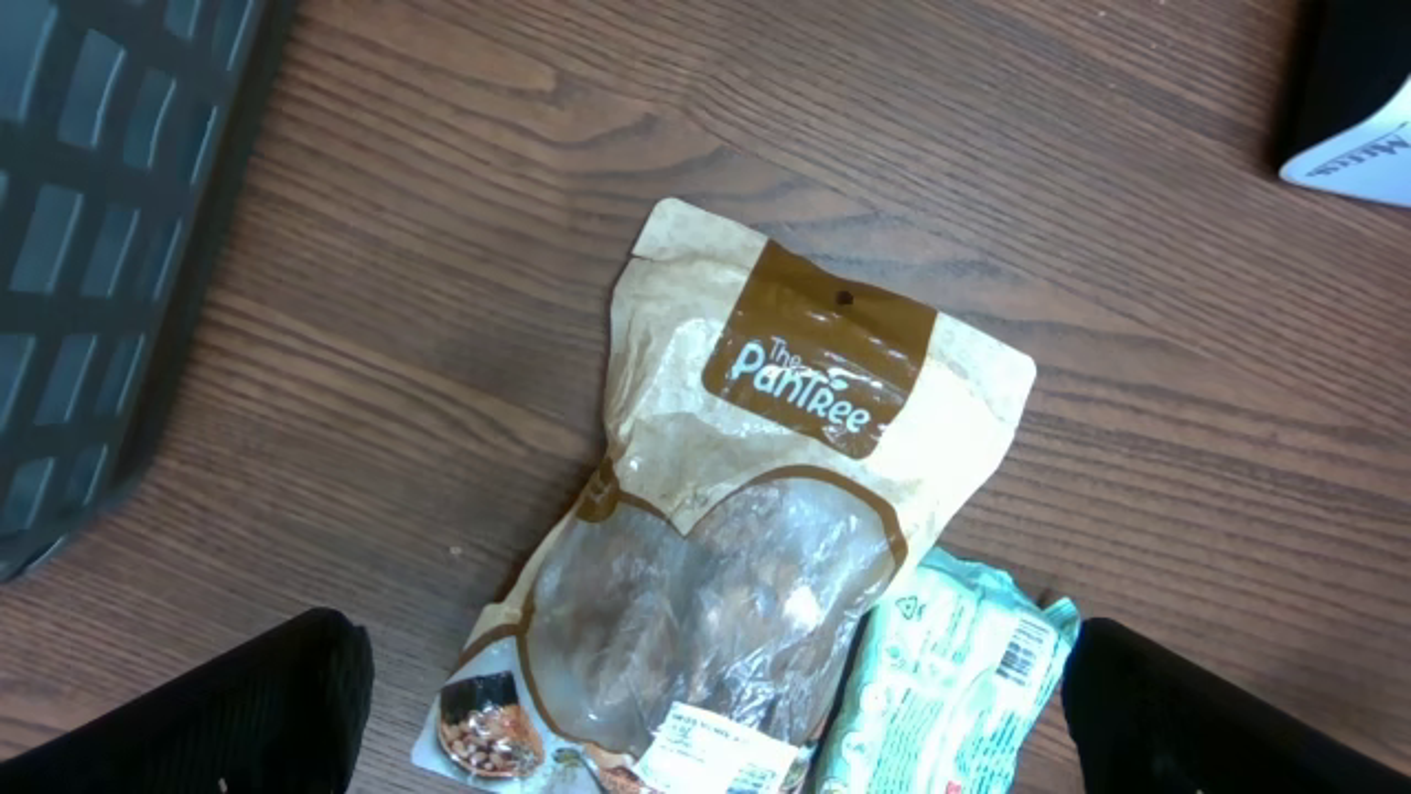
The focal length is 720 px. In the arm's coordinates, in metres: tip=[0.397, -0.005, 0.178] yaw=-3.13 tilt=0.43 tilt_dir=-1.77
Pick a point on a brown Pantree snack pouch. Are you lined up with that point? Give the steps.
Brown Pantree snack pouch: pixel (816, 406)
Where the gripper would land: (663, 482)
Offset right in the picture ≈ 0.053 m
Offset up in the picture ≈ 0.025 m
Picture right, in the arm's axes = (cos(yaw), sin(yaw)) = (cos(-3.13), sin(-3.13)) = (-1.000, -0.012)
Picture up, in the arm's axes = (-sin(yaw), cos(yaw)) = (0.012, -1.000)
Move = offset right × picture right + offset up × picture up = 0.053 × (-1.000, -0.012) + 0.025 × (0.012, -1.000) = (-0.053, -0.026) m
Goal = tip + move = (0.397, -0.005) + (-0.053, -0.026) = (0.344, -0.031) m
Distance to move = √((-0.053)² + (-0.026)²) = 0.059 m
Lined up (within 0.02 m)? 0.059 ≥ 0.02, so no
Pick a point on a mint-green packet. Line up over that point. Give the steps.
Mint-green packet: pixel (962, 653)
Where the gripper would land: (663, 482)
Offset right in the picture ≈ 0.113 m
Offset up in the picture ≈ -0.067 m
Picture right, in the arm's axes = (cos(yaw), sin(yaw)) = (cos(-3.13), sin(-3.13)) = (-1.000, -0.012)
Picture up, in the arm's axes = (-sin(yaw), cos(yaw)) = (0.012, -1.000)
Move = offset right × picture right + offset up × picture up = 0.113 × (-1.000, -0.012) + (-0.067) × (0.012, -1.000) = (-0.114, 0.066) m
Goal = tip + move = (0.397, -0.005) + (-0.114, 0.066) = (0.283, 0.061) m
Distance to move = √((-0.114)² + 0.066²) = 0.132 m
Lined up before moving (within 0.02 m)? 0.132 ≥ 0.02, so no
